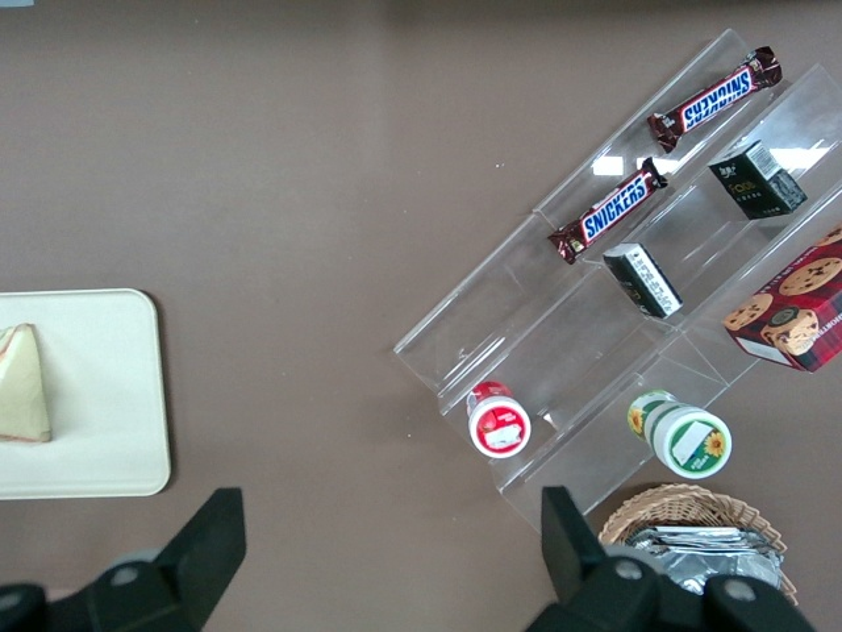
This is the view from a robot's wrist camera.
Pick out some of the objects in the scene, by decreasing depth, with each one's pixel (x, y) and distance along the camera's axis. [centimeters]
round wicker basket: [665, 504]; 62.3 cm
clear acrylic tray: [567, 342]; 61.6 cm
chocolate candy bar: [578, 236]; 52.3 cm
small black box: [637, 273]; 45.3 cm

